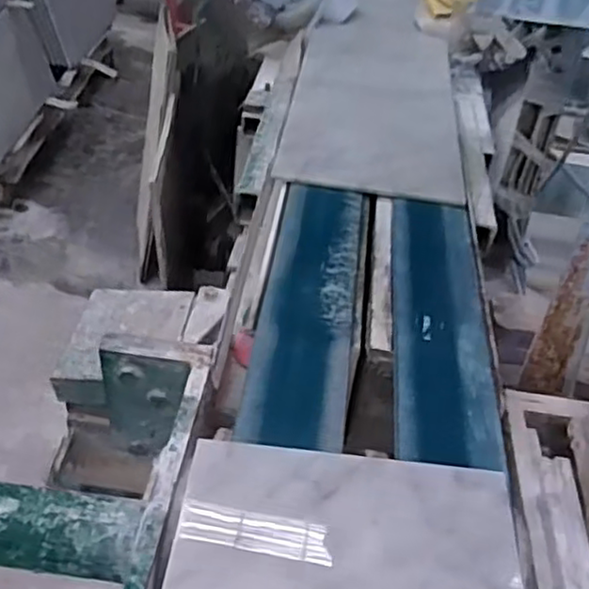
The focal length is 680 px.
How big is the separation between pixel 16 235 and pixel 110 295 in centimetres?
77.5

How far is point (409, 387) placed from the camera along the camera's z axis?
742mm

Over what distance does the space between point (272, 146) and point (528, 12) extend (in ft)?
1.880

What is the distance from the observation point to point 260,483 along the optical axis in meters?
0.620

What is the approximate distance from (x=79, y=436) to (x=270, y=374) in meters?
0.629

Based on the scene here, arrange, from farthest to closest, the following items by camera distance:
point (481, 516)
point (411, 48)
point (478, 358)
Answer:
1. point (411, 48)
2. point (478, 358)
3. point (481, 516)

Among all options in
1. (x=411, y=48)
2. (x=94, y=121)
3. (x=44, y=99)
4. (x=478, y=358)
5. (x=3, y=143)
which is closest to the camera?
(x=478, y=358)

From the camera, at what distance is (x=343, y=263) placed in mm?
900

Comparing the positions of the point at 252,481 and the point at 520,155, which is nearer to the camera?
the point at 252,481

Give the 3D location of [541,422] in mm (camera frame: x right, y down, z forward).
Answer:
(290, 151, 788)

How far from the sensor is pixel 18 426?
4.786 feet

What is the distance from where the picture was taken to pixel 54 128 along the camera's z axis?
7.267 feet

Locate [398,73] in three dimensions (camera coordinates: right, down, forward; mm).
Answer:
(204, -430, 1369)

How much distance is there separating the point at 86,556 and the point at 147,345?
24.8 cm

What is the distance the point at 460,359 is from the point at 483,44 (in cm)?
96.5

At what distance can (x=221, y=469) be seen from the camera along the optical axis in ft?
2.067

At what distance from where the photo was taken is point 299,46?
142.7cm

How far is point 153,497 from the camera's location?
653 millimetres

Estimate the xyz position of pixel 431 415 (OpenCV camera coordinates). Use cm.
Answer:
(14.4, 12.7, 71.0)

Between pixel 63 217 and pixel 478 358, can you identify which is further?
pixel 63 217

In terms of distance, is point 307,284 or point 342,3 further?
point 342,3

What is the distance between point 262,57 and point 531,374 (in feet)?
3.293

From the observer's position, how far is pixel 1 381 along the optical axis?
155.5 centimetres
